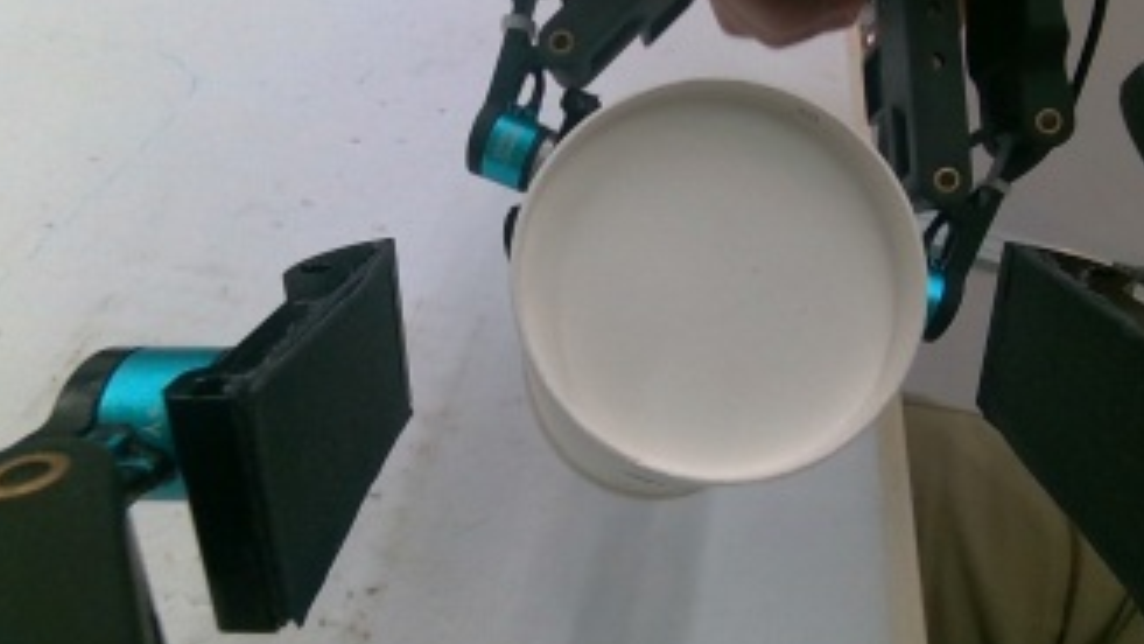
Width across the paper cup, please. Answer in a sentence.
From the image, the width of the paper cup is estimated at 2.5 in.

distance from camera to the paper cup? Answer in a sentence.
In this image, the depth of the paper cup is roughly 4.6 in.

